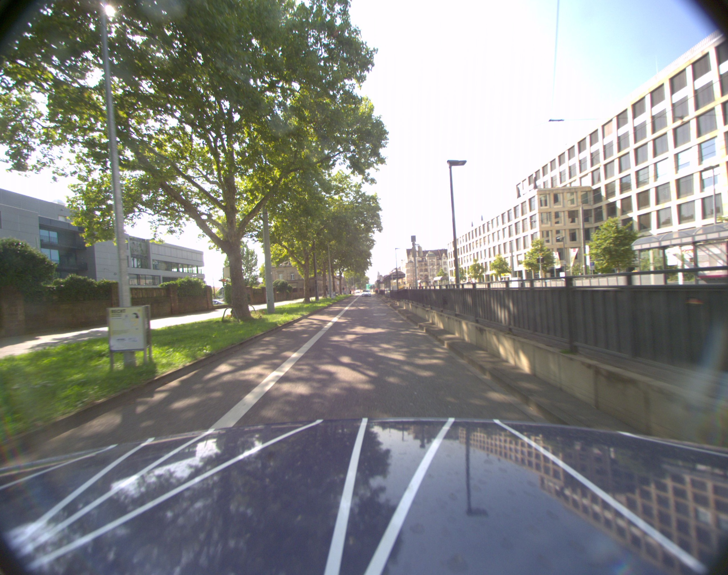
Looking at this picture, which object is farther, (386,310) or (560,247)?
(560,247)

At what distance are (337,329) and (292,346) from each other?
10.9 ft

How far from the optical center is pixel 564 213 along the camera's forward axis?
51714 millimetres

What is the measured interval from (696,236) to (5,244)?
3177cm

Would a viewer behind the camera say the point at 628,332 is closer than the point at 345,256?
Yes

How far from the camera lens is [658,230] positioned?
40.2 m

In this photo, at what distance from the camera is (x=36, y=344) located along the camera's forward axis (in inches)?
381

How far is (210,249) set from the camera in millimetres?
26666

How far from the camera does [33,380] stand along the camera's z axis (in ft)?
16.1

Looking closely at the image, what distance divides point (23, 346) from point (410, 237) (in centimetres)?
1671

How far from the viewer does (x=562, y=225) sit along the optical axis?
169ft

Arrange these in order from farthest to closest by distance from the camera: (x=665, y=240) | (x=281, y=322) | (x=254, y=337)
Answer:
(x=665, y=240) > (x=281, y=322) > (x=254, y=337)

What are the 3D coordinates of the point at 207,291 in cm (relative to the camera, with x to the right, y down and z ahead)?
(-1552, 14, 2505)

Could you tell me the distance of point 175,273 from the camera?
220 ft

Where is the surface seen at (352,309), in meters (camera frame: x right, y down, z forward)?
(-1.09, 1.51, 20.56)

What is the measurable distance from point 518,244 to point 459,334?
63.7m

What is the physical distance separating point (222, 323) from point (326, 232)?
18.7m

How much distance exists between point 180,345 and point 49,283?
11478mm

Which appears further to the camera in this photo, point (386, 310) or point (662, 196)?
point (662, 196)

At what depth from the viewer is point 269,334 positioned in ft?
31.0

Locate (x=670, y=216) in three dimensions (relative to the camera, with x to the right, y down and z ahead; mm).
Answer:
(46091, -11204, 38678)

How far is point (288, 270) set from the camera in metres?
77.5

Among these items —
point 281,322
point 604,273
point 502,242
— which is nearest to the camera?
point 281,322
